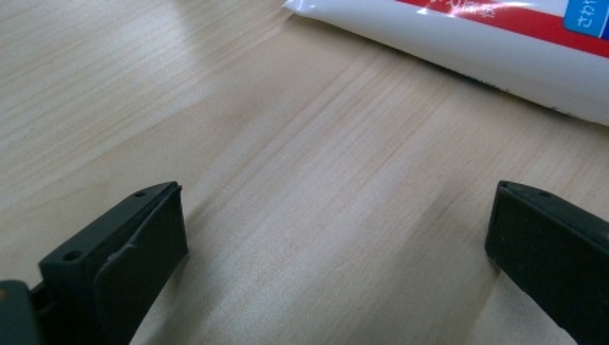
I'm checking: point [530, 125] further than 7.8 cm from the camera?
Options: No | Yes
Yes
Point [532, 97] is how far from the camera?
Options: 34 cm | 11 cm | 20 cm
11 cm
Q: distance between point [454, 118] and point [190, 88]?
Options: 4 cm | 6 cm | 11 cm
11 cm
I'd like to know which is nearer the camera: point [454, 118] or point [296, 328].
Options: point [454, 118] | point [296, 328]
point [296, 328]
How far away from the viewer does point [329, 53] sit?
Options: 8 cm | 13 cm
13 cm
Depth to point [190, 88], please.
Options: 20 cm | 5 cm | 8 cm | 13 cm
13 cm
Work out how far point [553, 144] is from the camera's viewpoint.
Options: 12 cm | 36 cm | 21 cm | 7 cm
12 cm
